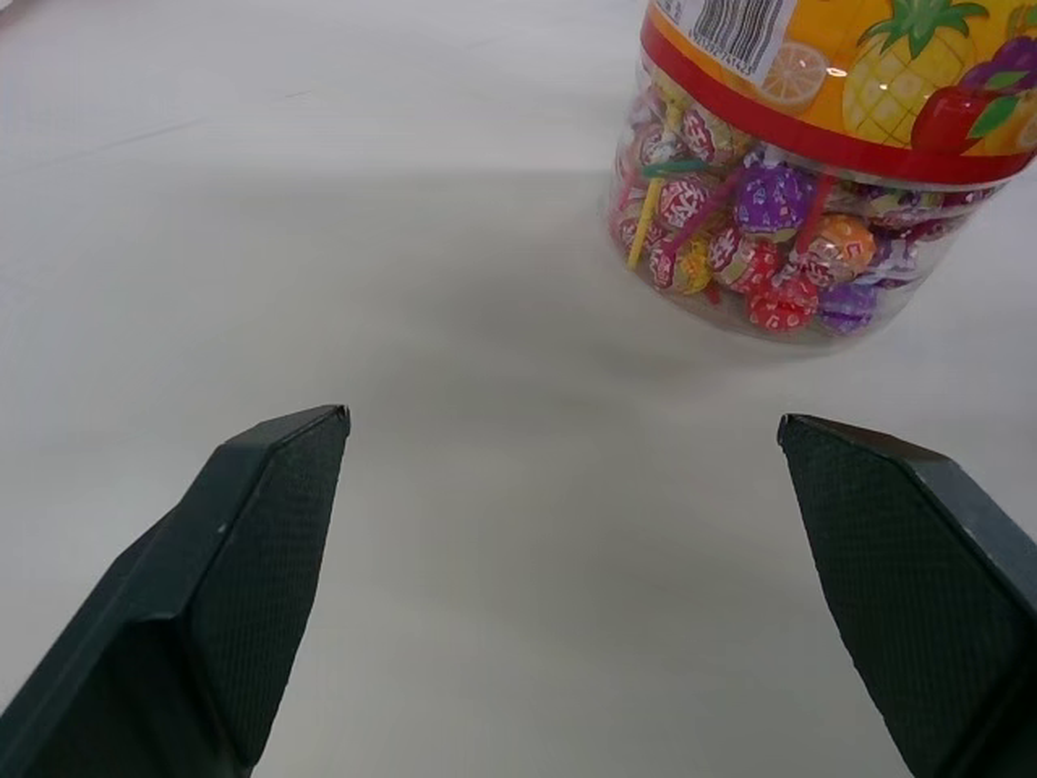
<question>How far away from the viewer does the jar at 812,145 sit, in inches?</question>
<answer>Roughly 7.0 inches</answer>
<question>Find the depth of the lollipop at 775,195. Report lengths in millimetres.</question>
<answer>Roughly 193 millimetres</answer>
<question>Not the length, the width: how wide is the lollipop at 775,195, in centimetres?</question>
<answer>Roughly 2.2 centimetres</answer>
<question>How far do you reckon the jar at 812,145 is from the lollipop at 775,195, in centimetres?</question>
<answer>Roughly 1.9 centimetres</answer>
